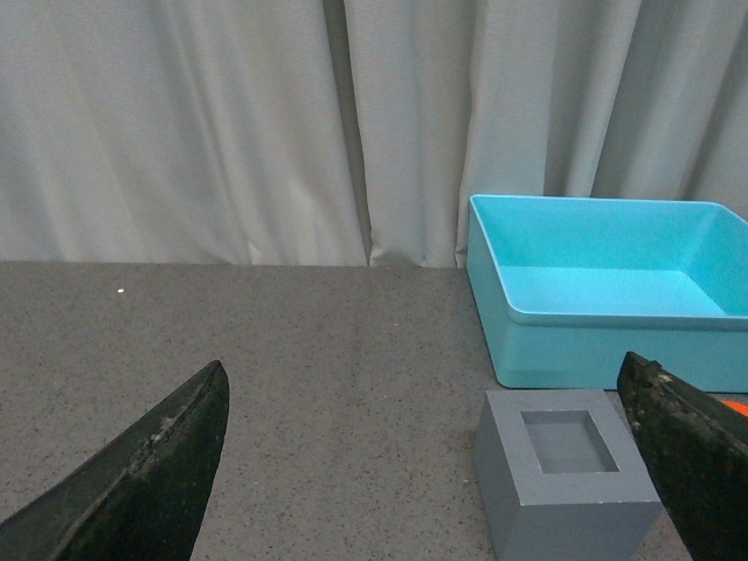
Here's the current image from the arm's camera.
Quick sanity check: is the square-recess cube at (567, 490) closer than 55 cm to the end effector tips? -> Yes
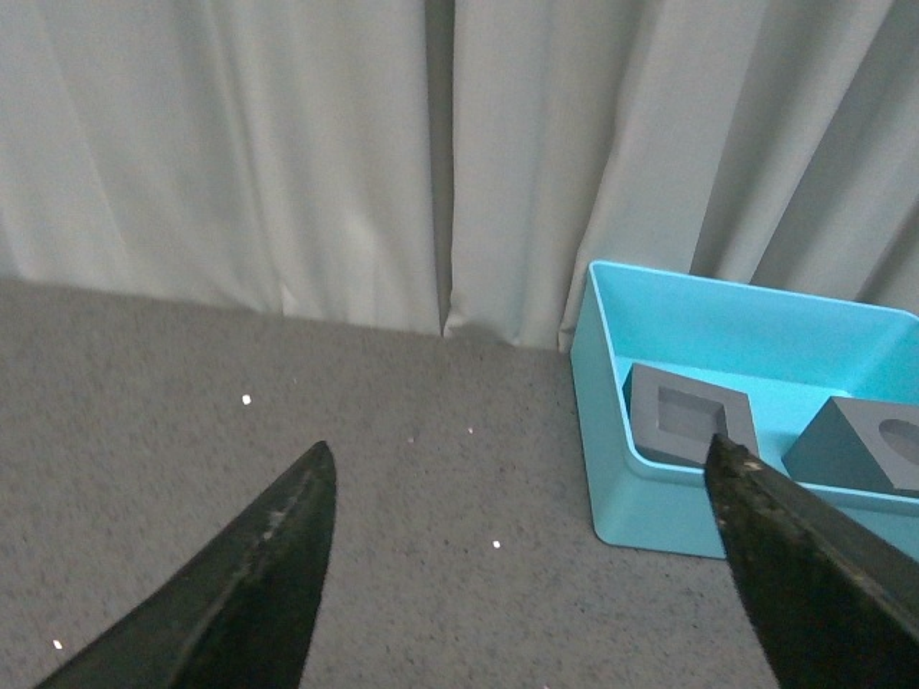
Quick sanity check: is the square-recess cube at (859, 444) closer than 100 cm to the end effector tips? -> Yes
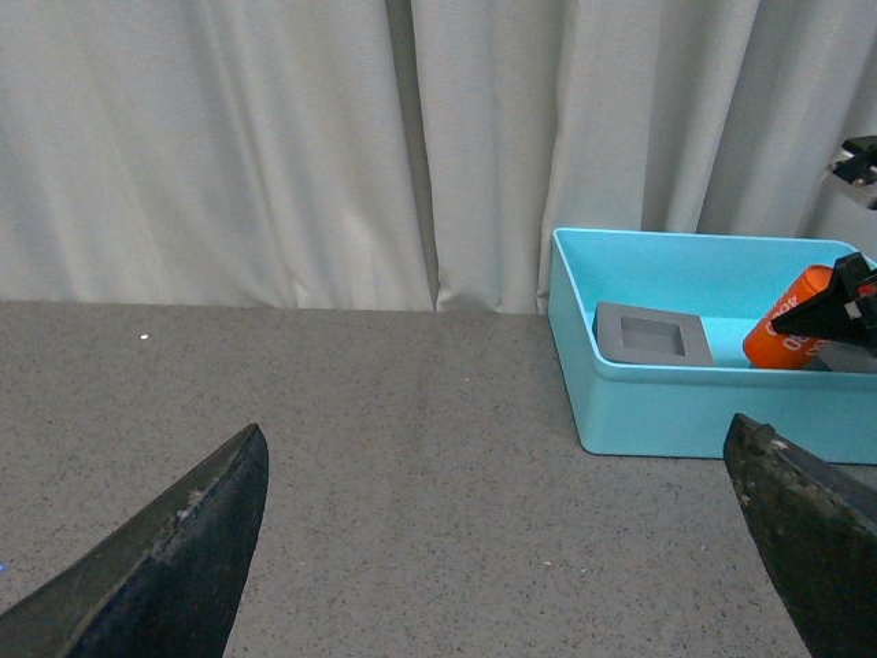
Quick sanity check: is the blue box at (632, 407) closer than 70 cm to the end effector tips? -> Yes
